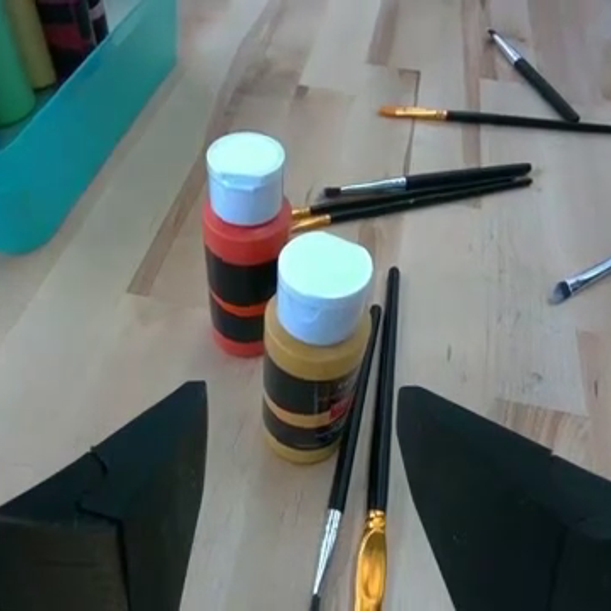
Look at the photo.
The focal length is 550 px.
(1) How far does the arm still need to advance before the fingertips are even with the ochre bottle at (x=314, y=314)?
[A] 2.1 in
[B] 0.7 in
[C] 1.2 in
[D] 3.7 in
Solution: [A]
